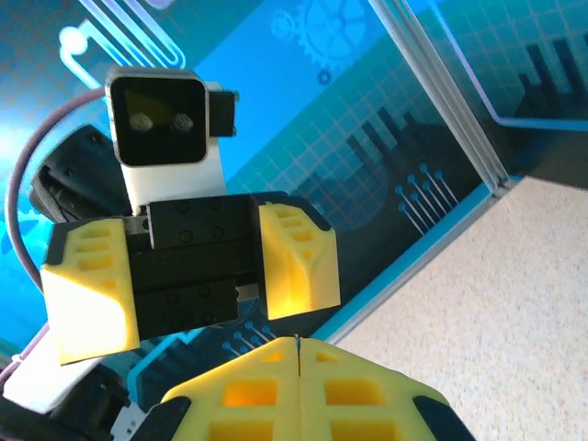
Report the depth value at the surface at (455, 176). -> 83.0 cm
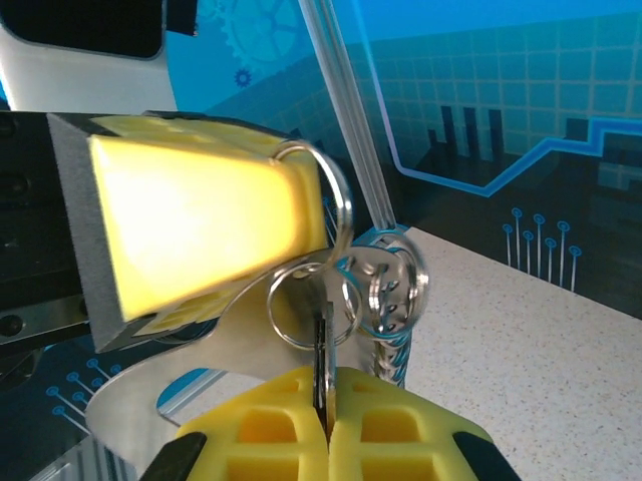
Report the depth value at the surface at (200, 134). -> 8.7 cm
